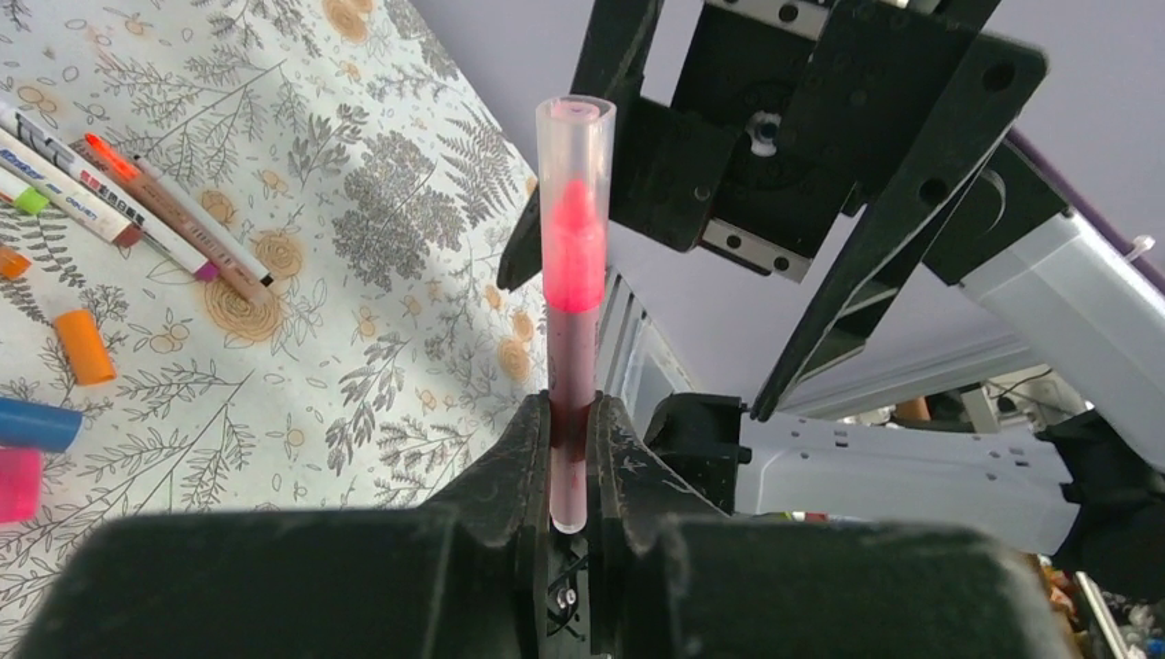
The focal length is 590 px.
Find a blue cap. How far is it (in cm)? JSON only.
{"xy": [37, 426], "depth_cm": 21.7}
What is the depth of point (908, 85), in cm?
17.7
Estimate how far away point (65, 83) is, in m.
0.279
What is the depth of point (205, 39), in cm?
35.2
